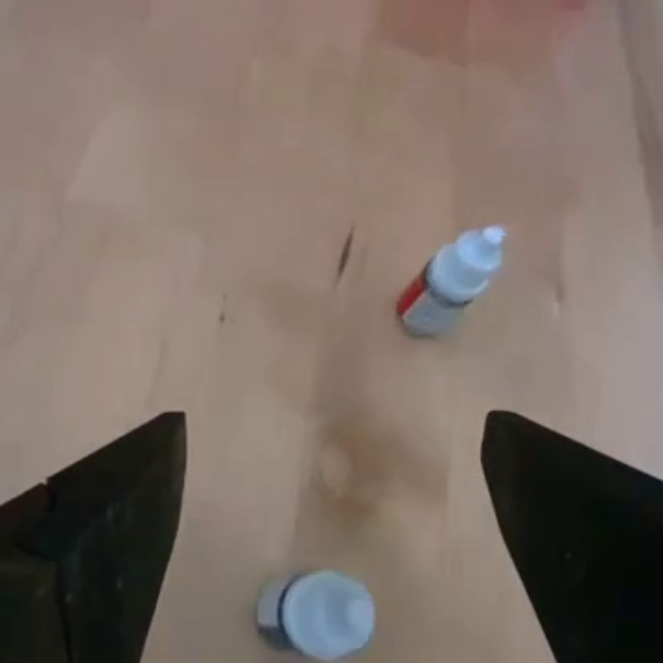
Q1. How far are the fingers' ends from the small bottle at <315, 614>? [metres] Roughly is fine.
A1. Approx. 0.05 m

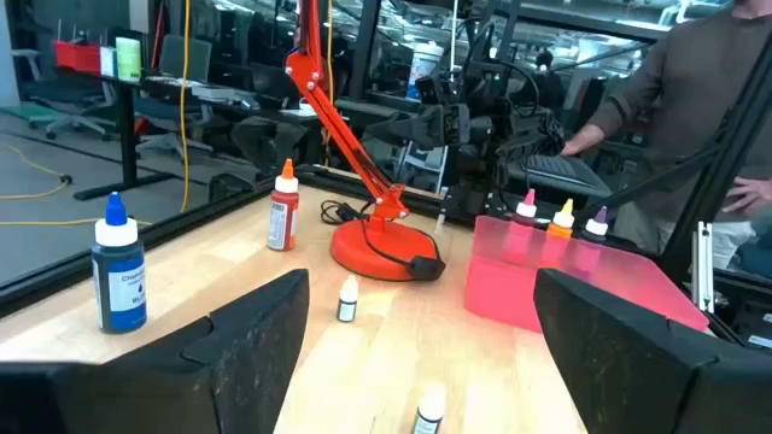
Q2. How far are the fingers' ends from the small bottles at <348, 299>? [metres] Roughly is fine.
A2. Approx. 0.30 m

